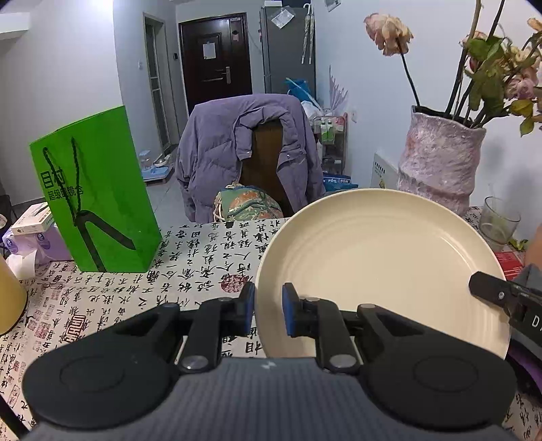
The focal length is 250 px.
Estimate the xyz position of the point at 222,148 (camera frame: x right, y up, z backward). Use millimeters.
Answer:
(-188, 308, -961)

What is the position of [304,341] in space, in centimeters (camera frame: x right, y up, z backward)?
(2.2, -7.5, -15.2)

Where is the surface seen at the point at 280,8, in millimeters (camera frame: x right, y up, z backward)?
(118, 2330, -1969)

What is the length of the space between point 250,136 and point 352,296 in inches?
34.82

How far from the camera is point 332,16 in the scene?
1.52 m

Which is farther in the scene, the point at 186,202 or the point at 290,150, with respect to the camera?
the point at 186,202

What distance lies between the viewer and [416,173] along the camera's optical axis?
320mm

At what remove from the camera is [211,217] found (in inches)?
40.44

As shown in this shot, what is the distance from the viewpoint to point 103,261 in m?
0.39

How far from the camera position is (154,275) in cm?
40.0

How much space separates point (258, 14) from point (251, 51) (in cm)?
75.8

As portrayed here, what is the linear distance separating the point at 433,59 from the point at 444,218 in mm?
870

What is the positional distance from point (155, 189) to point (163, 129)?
4.600ft

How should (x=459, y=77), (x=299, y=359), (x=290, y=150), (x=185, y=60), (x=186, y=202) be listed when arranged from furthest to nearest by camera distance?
(x=185, y=60) > (x=186, y=202) > (x=290, y=150) > (x=459, y=77) > (x=299, y=359)

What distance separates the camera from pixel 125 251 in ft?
1.25

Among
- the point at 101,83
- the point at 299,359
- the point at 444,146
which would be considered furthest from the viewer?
the point at 101,83

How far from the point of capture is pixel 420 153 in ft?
1.00

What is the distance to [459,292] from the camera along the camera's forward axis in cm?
15.9

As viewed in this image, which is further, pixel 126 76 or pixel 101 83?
pixel 126 76

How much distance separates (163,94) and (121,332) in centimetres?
404.5

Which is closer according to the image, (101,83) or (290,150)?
(290,150)

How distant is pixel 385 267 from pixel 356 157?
1.58 m

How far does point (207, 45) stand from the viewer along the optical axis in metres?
3.56
